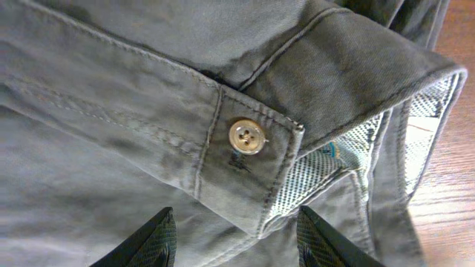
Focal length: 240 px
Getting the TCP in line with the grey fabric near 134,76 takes 2 inches left and 2 inches up.
